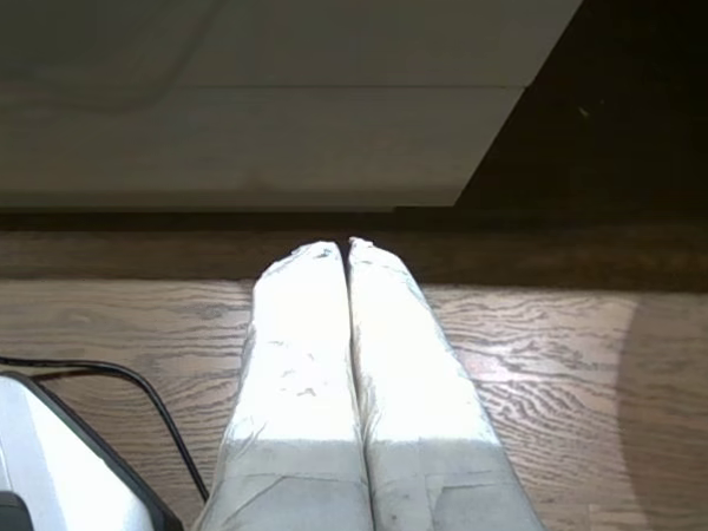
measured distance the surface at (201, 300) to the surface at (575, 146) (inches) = 19
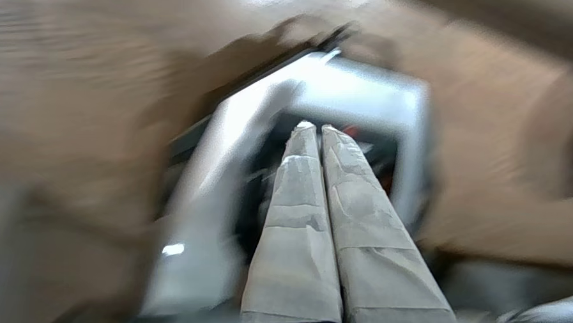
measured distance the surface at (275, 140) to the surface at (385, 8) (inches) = 18
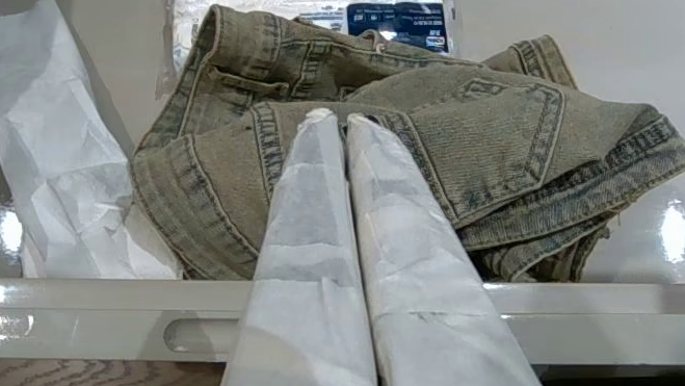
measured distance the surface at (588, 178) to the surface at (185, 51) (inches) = 10
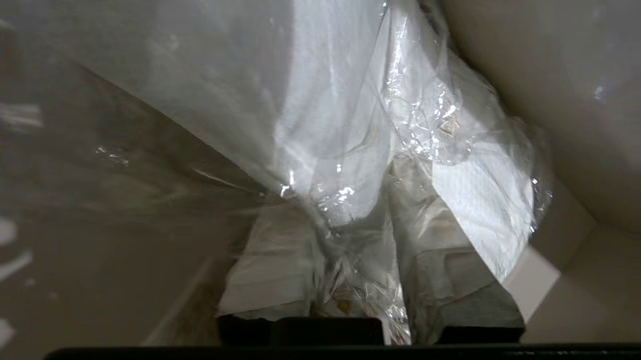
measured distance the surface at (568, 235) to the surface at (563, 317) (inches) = 3
